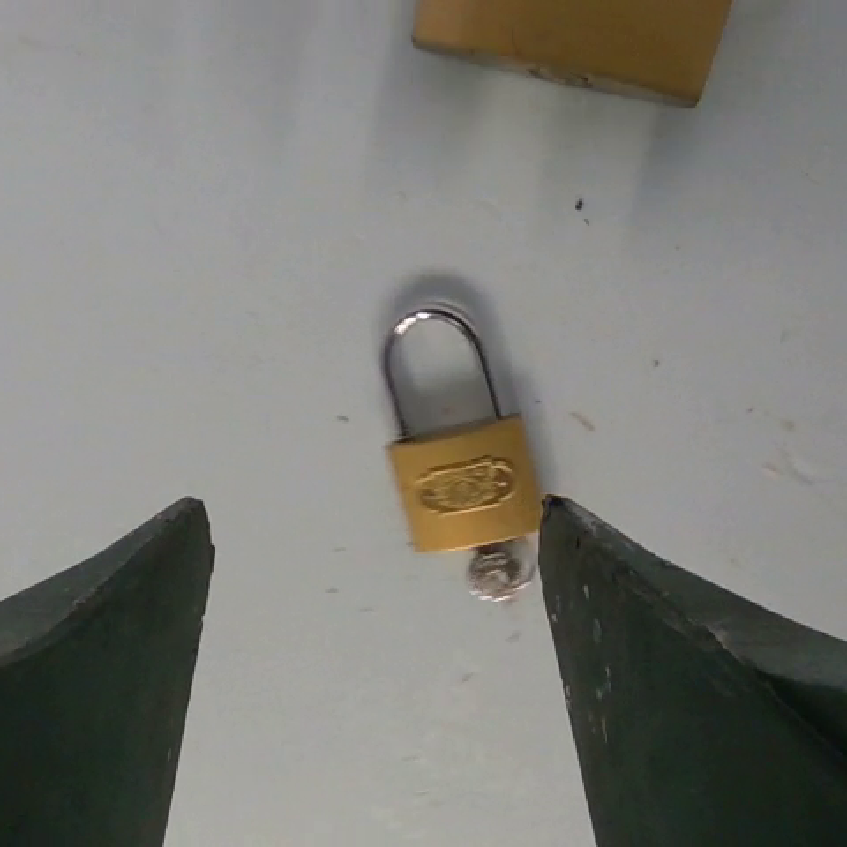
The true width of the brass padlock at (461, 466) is 3 centimetres.
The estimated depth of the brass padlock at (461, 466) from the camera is 20 centimetres.
